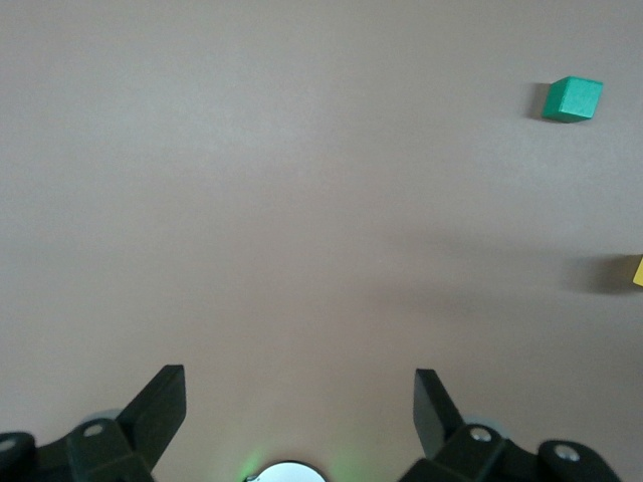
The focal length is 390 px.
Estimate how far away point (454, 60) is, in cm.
57.9
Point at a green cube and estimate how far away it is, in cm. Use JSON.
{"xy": [573, 97], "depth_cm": 53.6}
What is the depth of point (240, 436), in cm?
71.5
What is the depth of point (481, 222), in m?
0.623
